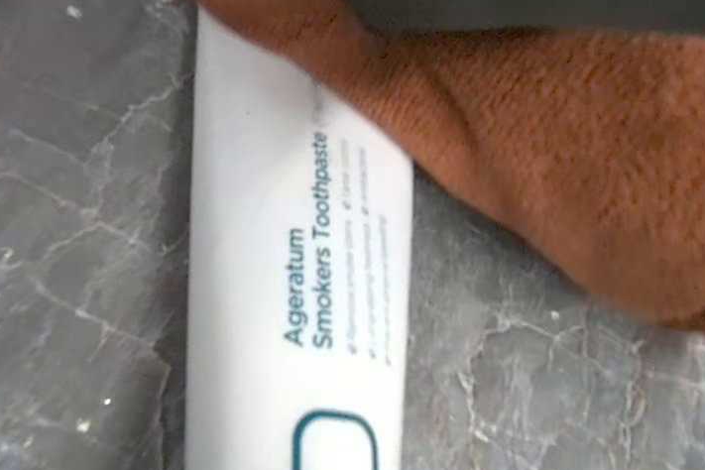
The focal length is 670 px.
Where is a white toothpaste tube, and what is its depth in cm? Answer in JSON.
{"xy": [303, 181], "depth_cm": 11.0}
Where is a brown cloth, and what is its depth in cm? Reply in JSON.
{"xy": [660, 157], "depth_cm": 10.3}
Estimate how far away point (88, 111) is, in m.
0.12
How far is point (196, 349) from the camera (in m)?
0.10
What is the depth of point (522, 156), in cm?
11.3
